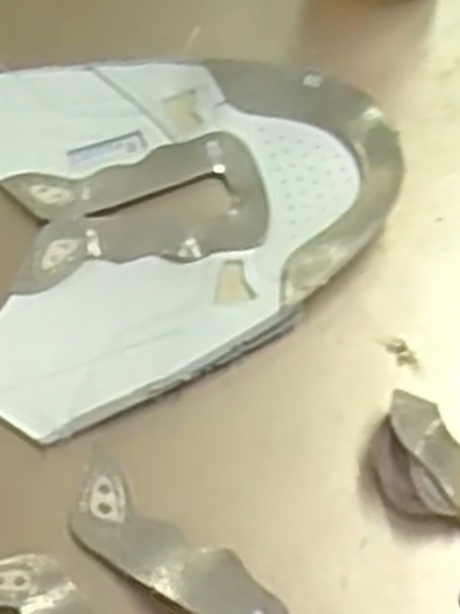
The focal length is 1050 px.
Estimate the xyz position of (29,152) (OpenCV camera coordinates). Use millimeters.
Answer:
(-89, -68, 468)

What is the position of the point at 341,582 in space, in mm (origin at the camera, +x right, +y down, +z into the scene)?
(39, 94, 380)

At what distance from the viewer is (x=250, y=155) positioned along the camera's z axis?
0.473 metres

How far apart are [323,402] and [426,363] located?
4.6 cm

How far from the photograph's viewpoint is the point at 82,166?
469mm

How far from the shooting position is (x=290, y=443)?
1.326ft

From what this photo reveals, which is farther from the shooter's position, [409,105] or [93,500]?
[409,105]

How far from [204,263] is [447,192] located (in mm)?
116

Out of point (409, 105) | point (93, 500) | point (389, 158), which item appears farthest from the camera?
point (409, 105)

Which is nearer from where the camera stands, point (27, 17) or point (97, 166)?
point (97, 166)

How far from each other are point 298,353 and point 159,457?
0.067 m

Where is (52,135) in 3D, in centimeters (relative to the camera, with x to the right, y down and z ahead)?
(-8.0, -7.7, 47.3)

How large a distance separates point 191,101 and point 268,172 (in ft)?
0.167

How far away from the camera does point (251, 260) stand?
441 mm

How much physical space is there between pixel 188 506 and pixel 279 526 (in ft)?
0.109

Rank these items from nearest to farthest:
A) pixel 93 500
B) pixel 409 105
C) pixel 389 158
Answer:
pixel 93 500 → pixel 389 158 → pixel 409 105

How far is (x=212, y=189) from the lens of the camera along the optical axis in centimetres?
46.4

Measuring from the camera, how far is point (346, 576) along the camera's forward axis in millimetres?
381

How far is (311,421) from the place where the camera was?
409mm

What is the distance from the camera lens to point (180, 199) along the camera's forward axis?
46.2cm

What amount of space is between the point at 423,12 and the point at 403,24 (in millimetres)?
14

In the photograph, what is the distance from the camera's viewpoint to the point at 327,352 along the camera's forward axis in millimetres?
424
